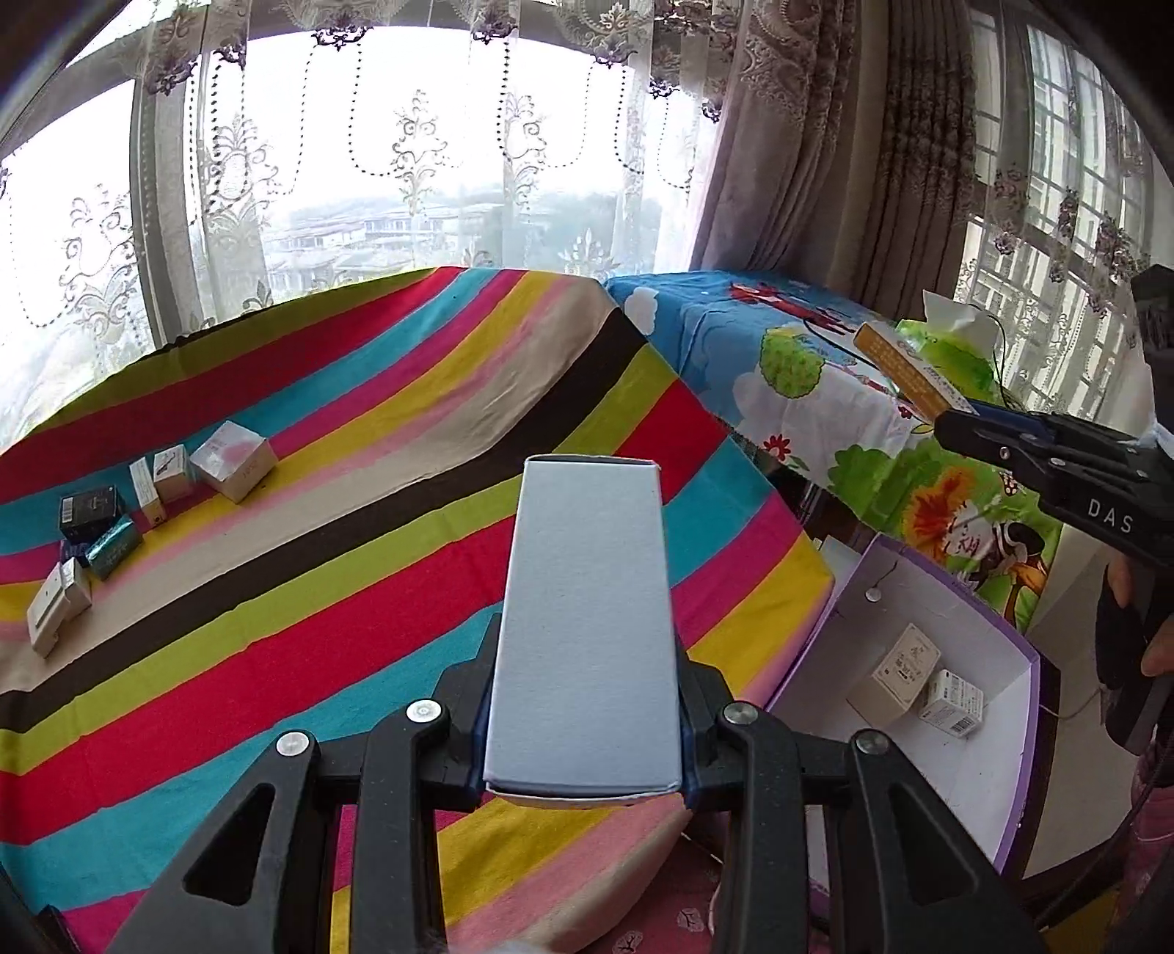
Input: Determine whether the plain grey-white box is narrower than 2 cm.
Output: no
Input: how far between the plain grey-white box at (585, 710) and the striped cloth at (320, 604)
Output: 27.2 cm
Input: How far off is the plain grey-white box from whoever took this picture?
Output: 7.9 cm
